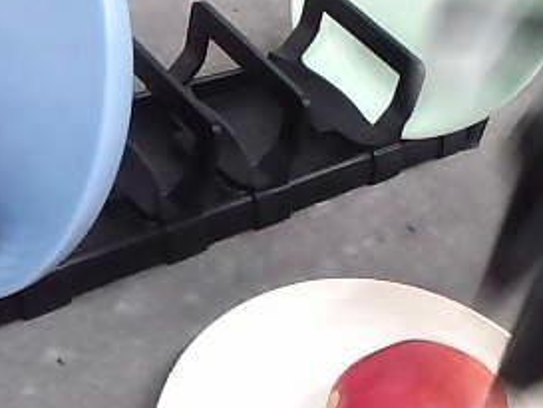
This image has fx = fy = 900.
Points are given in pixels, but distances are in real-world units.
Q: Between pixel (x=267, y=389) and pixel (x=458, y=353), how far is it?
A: roughly 9.7 cm
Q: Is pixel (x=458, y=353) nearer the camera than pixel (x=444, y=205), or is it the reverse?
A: pixel (x=458, y=353)
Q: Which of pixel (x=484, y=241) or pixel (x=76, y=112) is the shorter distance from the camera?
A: It's pixel (x=76, y=112).
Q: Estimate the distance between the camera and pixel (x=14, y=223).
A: Pixel (x=14, y=223) sits about 44.3 cm away.
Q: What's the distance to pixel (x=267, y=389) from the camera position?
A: About 43.6 cm from the camera.
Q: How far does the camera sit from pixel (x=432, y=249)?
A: That's 53.8 cm.
